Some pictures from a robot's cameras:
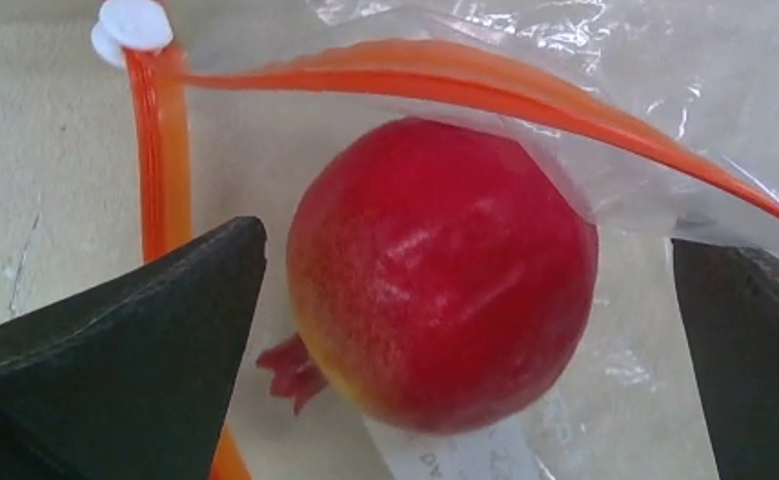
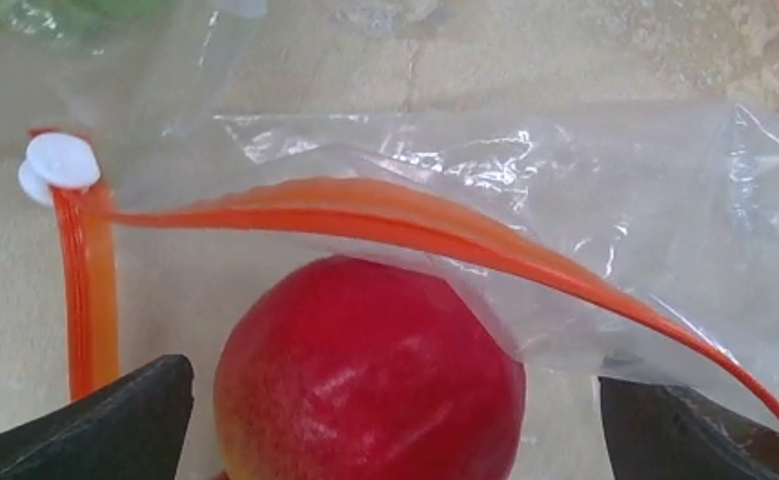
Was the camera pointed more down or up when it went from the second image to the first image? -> Down
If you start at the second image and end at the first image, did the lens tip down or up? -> Down
